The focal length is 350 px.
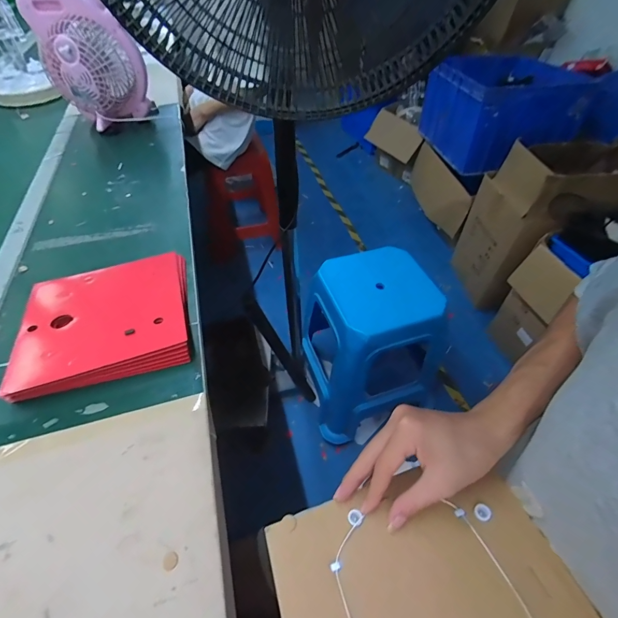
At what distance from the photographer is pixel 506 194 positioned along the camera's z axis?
120.8cm

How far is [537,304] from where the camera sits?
1.059m

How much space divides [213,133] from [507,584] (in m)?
1.503

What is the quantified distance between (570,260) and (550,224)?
126 millimetres

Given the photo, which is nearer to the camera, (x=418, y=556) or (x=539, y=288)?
(x=418, y=556)

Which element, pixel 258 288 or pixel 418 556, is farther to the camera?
pixel 258 288

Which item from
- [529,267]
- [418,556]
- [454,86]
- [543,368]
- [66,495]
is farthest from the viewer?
[454,86]

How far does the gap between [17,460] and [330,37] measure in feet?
2.104

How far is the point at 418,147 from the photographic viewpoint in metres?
1.903

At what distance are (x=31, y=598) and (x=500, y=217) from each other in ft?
4.689

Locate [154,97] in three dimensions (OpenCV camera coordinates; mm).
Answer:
(-491, -672, 1102)

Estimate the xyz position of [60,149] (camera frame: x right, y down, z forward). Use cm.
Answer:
(-65.0, -41.7, 91.1)

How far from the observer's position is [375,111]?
2334 mm

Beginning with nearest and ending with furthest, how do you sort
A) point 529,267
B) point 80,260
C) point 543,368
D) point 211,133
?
point 543,368 → point 80,260 → point 529,267 → point 211,133

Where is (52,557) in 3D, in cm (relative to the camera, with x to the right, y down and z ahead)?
(-24.1, 23.3, 32.9)

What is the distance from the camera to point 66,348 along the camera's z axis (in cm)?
46.8

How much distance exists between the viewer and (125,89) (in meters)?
0.940

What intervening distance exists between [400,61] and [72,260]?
63.0 centimetres

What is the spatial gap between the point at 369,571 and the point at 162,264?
50.3 centimetres

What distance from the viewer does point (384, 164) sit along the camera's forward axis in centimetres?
229.1

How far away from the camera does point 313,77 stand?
50.0 cm

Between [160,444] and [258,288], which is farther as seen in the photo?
[258,288]

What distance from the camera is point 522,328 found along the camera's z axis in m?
1.178
